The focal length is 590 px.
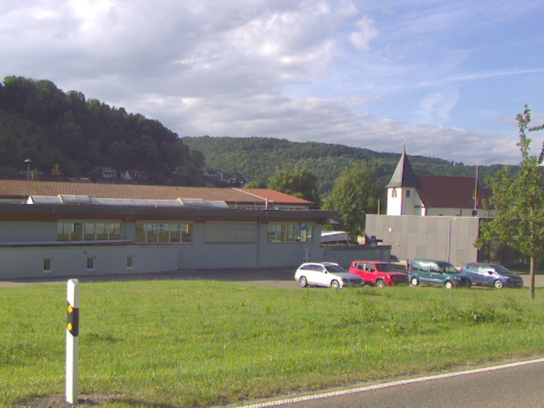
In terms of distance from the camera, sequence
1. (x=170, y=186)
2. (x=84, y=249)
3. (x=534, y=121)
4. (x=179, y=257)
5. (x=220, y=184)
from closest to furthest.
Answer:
(x=534, y=121)
(x=84, y=249)
(x=179, y=257)
(x=170, y=186)
(x=220, y=184)

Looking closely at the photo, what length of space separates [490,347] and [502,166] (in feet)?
60.1

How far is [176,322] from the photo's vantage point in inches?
538

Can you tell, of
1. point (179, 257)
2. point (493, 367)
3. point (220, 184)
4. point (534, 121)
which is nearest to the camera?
point (493, 367)

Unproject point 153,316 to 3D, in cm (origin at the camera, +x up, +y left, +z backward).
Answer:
(-273, 298, -1456)

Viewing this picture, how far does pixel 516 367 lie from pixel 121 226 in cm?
3828

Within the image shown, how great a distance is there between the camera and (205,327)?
13.3m

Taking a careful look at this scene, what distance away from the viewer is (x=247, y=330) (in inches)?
504

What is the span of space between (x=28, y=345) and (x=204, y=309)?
7.33m

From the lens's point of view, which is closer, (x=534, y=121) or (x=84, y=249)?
(x=534, y=121)

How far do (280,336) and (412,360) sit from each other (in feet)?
16.3

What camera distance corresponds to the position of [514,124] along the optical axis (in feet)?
82.9

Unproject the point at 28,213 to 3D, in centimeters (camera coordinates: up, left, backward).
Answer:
(-53, 1690, -3917)

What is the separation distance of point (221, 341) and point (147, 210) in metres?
34.3

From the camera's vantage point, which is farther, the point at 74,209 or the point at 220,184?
the point at 220,184

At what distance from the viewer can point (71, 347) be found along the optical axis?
10155 millimetres

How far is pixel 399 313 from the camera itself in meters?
15.7

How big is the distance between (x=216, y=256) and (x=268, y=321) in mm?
34418

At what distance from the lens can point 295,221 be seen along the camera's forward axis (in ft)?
172

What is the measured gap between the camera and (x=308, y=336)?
12.4 metres

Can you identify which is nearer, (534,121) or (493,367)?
(493,367)

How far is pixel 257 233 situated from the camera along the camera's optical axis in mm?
50341

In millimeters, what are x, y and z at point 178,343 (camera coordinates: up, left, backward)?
(-2557, 1792, -11106)
